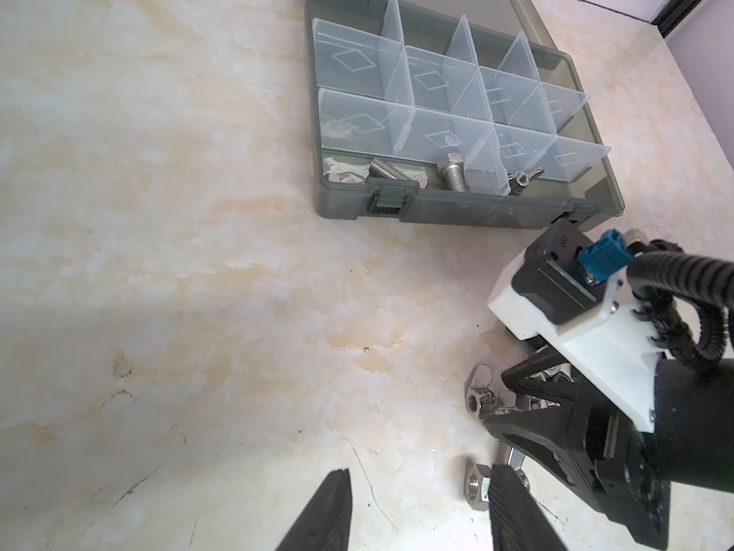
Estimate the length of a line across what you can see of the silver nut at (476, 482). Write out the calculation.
Actual size ≈ 2.9 cm
Endpoints: (475, 509), (478, 464)
Apparent size = √((478 − 475)² + (509 − 464)²) = 45 px
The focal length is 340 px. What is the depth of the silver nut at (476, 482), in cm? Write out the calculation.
Distance = focal length × actual size ÷ apparent size = 340 × 2.9 ÷ 45 = 21.9 cm
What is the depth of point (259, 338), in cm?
22.8
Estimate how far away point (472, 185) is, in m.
0.325
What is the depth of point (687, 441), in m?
0.154
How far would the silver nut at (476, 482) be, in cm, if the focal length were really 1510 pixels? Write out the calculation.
Distance = focal length × actual size ÷ apparent size = 1510 × 2.9 ÷ 45 = 97.3 cm
